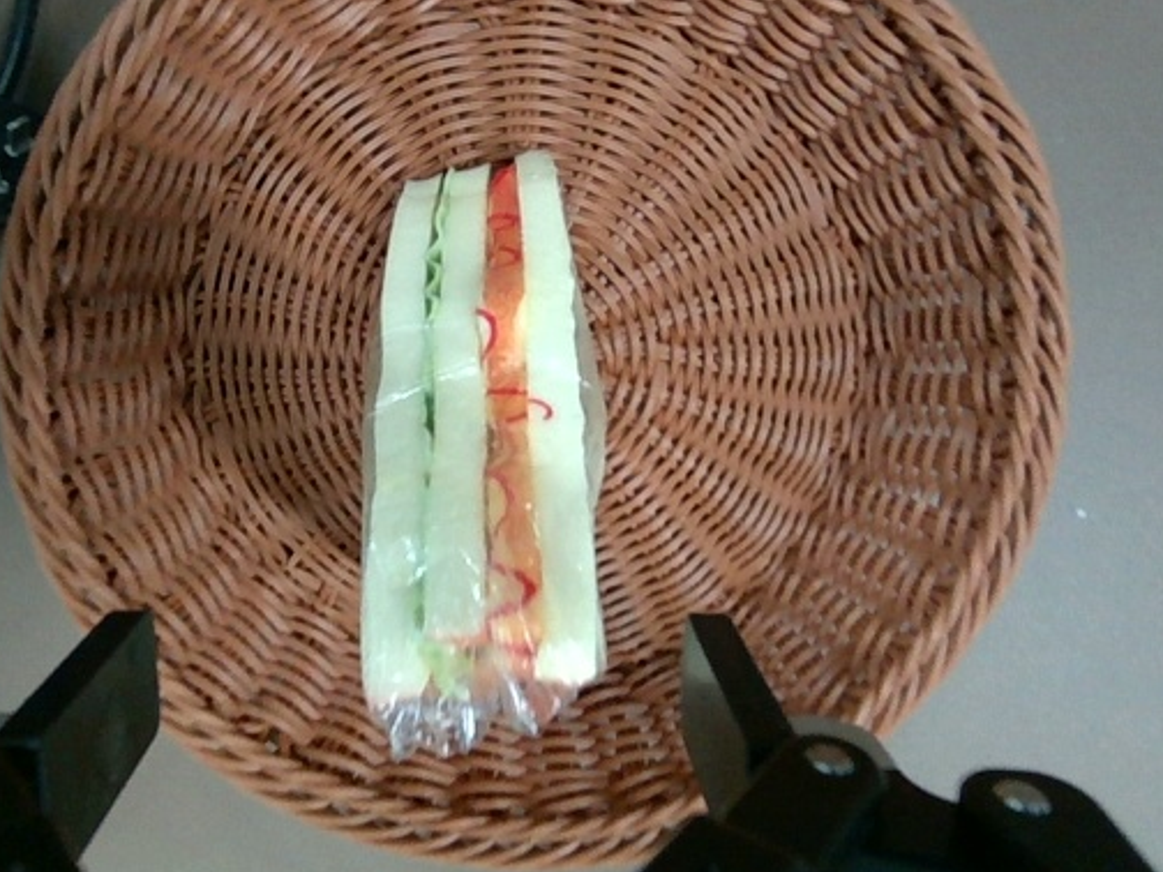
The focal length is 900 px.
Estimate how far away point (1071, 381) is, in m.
0.308
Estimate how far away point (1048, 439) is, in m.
0.247
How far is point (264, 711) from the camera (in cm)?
26.3
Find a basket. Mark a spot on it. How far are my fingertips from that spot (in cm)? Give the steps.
Where the fingertips would meet: pixel (426, 626), depth ≈ 16.3 cm
Basket: pixel (834, 238), depth ≈ 28.1 cm
Forward = object depth − fingertip depth = 28.1 − 16.3 = 11.8 cm
Right of the fingertips ≈ 11.9 cm
Down from the fingertips ≈ -8.4 cm
Distance = √(forward² + right² + down²) = √(11.8² + 11.9² + (-8.4)²) = 18.7 cm
